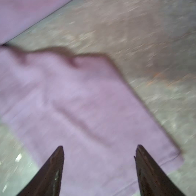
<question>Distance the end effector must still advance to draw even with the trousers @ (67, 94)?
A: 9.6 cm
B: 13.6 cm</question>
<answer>B: 13.6 cm</answer>
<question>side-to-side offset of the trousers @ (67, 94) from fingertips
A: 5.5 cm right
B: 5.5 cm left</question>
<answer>B: 5.5 cm left</answer>
